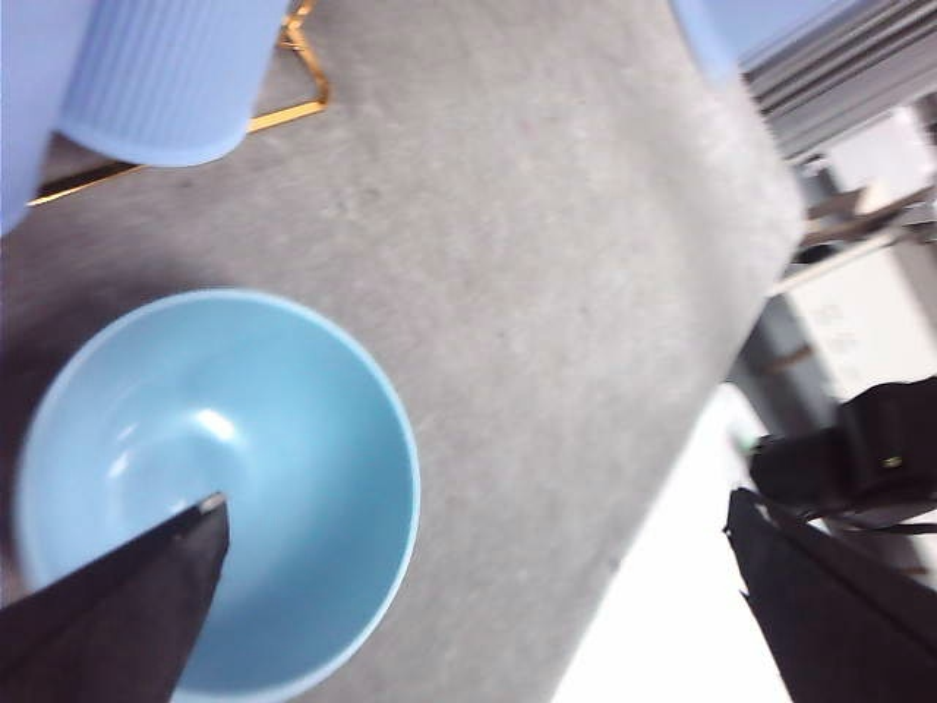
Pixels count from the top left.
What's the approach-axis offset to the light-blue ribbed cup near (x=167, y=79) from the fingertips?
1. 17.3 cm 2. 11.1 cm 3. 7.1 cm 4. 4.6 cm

2

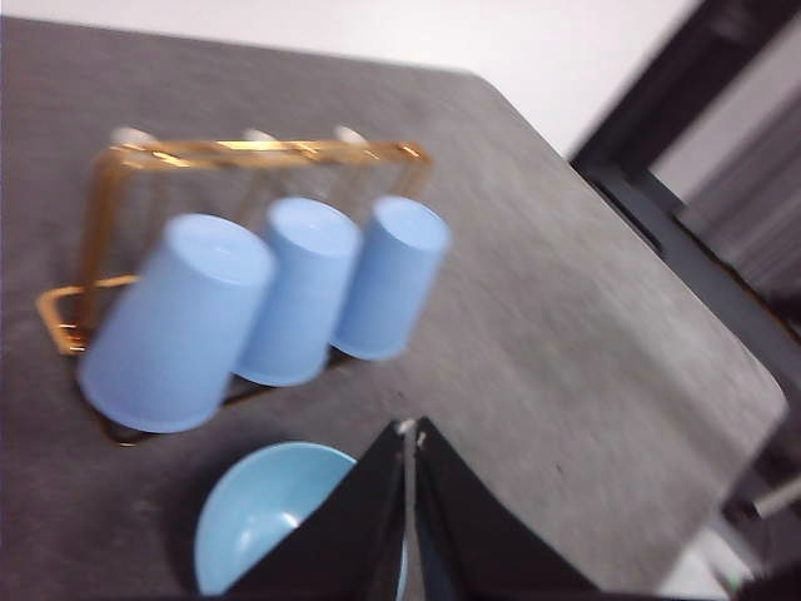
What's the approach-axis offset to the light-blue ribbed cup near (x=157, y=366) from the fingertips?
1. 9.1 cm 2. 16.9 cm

2

